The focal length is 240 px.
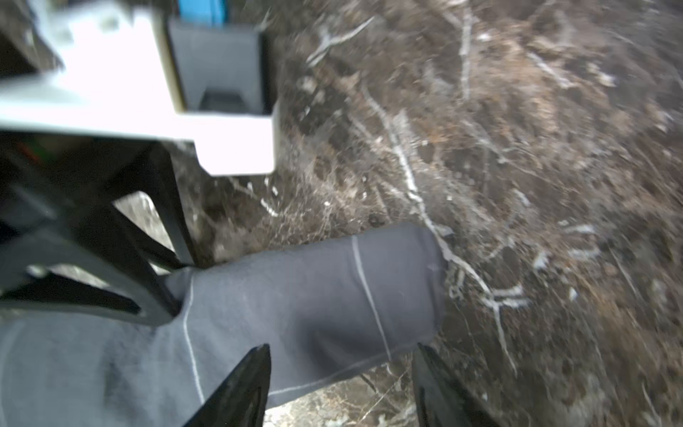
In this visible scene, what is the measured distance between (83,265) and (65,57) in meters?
0.065

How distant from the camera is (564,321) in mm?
171

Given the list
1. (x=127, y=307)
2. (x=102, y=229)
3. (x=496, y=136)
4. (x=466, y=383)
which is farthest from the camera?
(x=496, y=136)

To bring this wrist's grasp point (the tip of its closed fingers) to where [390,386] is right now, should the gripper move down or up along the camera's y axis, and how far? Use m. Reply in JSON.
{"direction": "down", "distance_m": 0.056}

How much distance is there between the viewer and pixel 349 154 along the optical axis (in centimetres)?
18.6

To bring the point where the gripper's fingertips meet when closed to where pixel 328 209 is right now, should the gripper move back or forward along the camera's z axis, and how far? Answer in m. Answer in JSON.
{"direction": "forward", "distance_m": 0.084}

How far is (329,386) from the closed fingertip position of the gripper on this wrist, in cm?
8.6

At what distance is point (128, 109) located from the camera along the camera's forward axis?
0.072m

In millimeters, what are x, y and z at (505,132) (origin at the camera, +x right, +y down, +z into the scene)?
(134, -64, 191)

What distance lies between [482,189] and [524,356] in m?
0.114

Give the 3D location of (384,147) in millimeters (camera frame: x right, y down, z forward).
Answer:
(37, -51, 188)

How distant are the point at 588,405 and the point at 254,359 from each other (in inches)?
8.96

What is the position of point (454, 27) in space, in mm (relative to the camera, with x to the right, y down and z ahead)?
(100, -152, 205)

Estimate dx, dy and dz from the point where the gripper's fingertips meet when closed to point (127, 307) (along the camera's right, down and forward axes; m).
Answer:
(-0.104, -0.010, 0.022)

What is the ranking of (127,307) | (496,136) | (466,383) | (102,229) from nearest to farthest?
(102,229)
(127,307)
(466,383)
(496,136)

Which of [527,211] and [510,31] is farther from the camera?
[510,31]

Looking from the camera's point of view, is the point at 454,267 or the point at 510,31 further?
the point at 510,31

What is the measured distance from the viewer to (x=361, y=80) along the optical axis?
0.196 m

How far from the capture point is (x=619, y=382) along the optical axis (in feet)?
0.542

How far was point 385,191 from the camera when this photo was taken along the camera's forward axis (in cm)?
18.2

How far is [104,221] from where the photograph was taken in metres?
0.090

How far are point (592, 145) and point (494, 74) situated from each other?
9.3 cm

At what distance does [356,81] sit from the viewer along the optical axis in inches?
7.71

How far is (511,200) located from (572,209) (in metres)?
0.047

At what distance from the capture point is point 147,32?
0.065 m

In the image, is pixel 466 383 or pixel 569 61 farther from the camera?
pixel 569 61

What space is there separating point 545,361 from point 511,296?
0.045m
